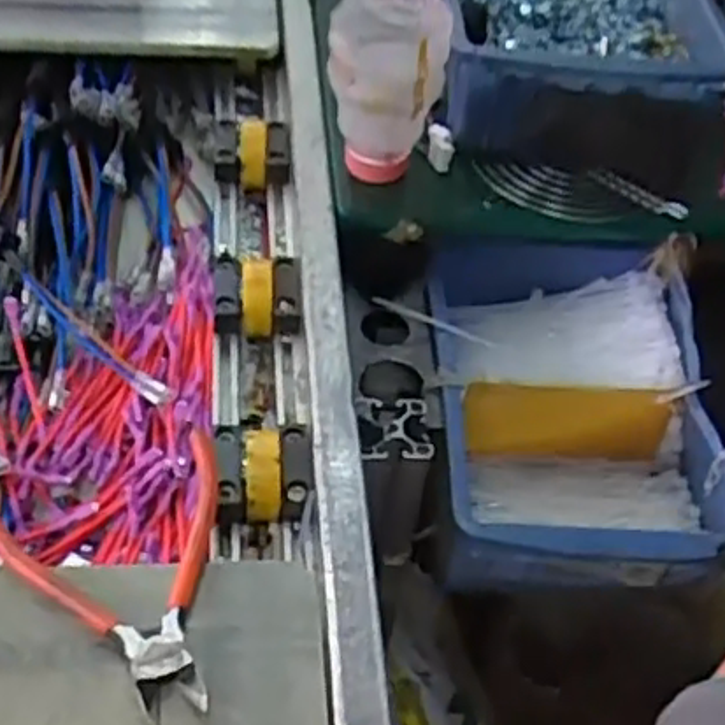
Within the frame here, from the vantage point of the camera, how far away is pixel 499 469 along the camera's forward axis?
0.623 metres

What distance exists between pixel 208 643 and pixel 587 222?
0.372 meters

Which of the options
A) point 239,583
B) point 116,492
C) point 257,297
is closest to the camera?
point 239,583

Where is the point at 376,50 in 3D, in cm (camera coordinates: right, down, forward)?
(0.8, -17.3, 57.5)

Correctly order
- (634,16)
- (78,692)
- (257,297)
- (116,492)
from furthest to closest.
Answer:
(634,16)
(257,297)
(116,492)
(78,692)

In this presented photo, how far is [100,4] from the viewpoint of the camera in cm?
75.4

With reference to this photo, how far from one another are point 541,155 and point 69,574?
0.404 m

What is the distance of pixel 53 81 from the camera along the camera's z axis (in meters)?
0.734

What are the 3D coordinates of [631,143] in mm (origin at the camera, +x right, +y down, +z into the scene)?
(171, -140, 659)

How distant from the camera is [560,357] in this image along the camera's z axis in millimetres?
637

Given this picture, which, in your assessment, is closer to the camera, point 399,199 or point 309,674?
point 309,674

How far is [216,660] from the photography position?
0.420m

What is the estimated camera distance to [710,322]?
0.850 m

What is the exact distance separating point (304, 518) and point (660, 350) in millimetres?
262

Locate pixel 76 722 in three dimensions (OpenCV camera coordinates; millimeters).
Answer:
(-115, 144, 399)

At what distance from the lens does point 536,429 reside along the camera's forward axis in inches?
24.12

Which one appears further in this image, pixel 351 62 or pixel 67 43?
pixel 67 43

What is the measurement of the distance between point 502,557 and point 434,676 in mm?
338

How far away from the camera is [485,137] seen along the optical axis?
664 millimetres

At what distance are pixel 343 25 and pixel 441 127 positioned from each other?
0.298 ft

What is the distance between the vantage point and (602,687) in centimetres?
119.1

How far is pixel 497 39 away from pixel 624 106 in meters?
0.098

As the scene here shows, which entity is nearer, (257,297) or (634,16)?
(257,297)
